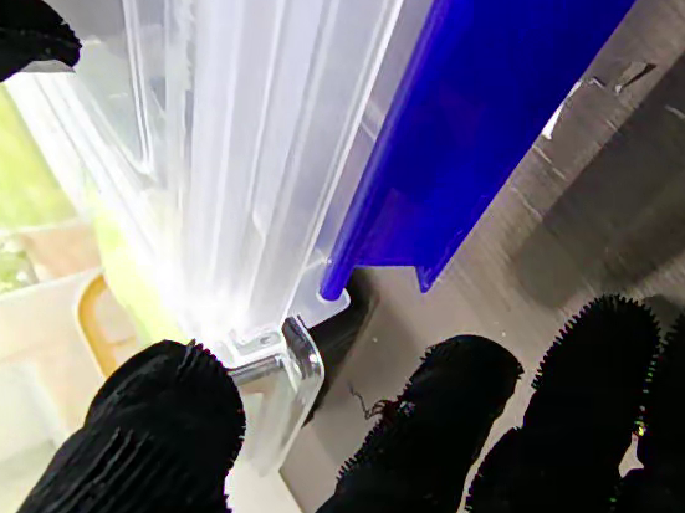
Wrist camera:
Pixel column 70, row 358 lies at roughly 48.2 cm from the camera.
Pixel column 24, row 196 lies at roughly 53.7 cm from the camera.
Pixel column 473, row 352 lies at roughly 12.6 cm from the camera.
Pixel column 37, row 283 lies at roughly 50.3 cm from the camera.
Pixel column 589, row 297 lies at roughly 14.3 cm from the camera.
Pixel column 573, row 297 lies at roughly 14.7 cm from the camera.
